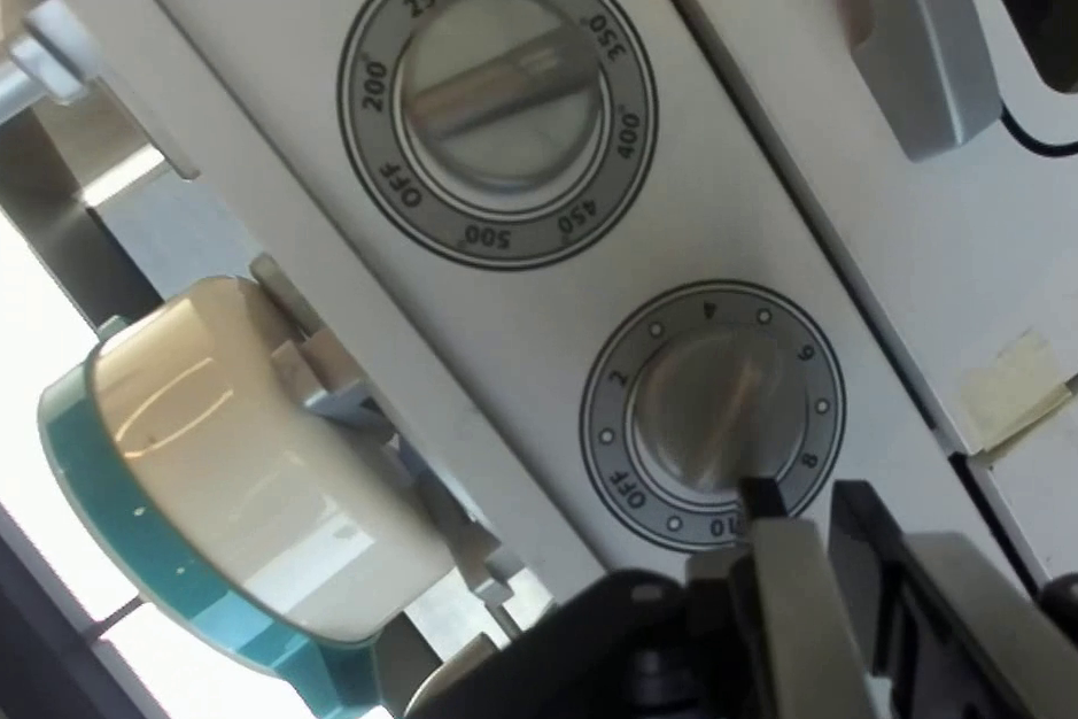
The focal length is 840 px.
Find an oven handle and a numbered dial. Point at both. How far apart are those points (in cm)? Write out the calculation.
Oven handle: pixel (921, 55), depth: about 14.9 cm
Numbered dial: pixel (497, 87), depth: about 13.8 cm
Gap across the image: about 7.3 cm
Depth gap = 14.9 - 13.8 = 1.1 cm
Total distance = sqrt(gap across the image^2 + depth gap^2) = sqrt(7.3^2 + 1.1^2) = 7.4 cm
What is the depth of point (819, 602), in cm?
11.2
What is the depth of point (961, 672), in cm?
10.9
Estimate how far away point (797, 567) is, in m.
0.124
